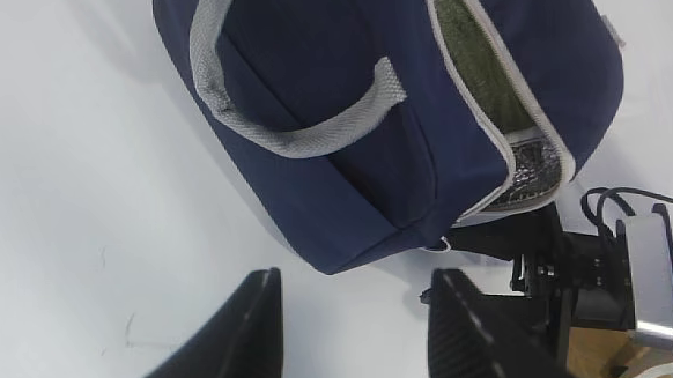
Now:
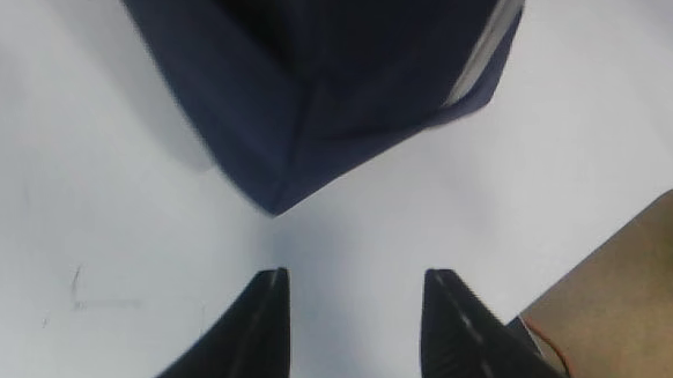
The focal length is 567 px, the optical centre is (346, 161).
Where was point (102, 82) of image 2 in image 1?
[171, 177]
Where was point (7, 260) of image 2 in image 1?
[82, 304]
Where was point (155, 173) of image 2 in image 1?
[199, 250]
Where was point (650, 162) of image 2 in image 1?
hidden
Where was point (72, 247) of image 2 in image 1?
[130, 299]
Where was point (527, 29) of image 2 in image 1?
hidden
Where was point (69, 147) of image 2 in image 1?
[141, 223]
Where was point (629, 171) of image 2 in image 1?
hidden
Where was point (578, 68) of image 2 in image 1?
hidden
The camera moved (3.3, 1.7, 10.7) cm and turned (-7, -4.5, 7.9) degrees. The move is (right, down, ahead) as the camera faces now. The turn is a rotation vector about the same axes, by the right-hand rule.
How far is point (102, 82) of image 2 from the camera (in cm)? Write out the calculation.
In image 1: (171, 177)
Lens distortion: small
Corrected for the turn = (171, 177) rotated by (7, 4.5, -7.9) degrees = (217, 129)
Shift in x = 217 − 102 = 115 px
Pixels from centre = 217 − 346 = -129 px
Depth = (focal length × move right − pixels from centre × move ahead) / shift = (567 × 3.3 − (-129) × 10.7) / 115 = (1871.1 − (-1380.3)) / 115 = 3251.4 / 115 = 28.3 cm
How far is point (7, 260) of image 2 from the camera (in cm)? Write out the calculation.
In image 1: (82, 304)
Lens distortion: small
Corrected for the turn = (82, 304) rotated by (7, 4.5, -7.9) degrees = (156, 259)
Shift in x = 156 − 7 = 149 px
Pixels from centre = 156 − 346 = -190 px
Depth = (focal length × move right − pixels from centre × move ahead) / shift = (567 × 3.3 − (-190) × 10.7) / 149 = (1871.1 − (-2033)) / 149 = 3904.1 / 149 = 26.2 cm
